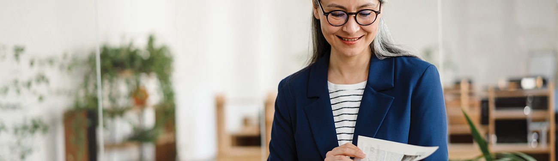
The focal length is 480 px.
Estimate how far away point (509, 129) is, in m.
3.342
